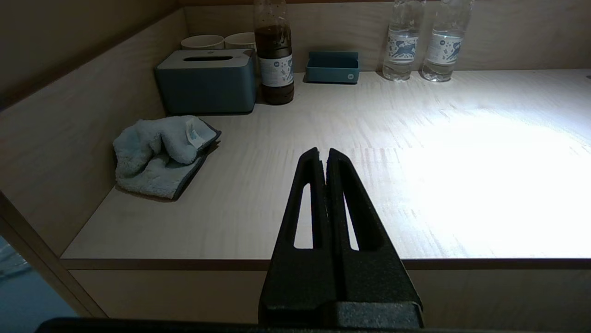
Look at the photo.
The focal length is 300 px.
- Width across the white care label at column 401, row 47, please. (Unit: centimetres)
= 6.0
- Width of the light blue fluffy cloth at column 160, row 158 greater than 20cm? (Y/N)
= N
- The light blue fluffy cloth at column 160, row 158 is how far from the camera, in centimetres?
= 41.7
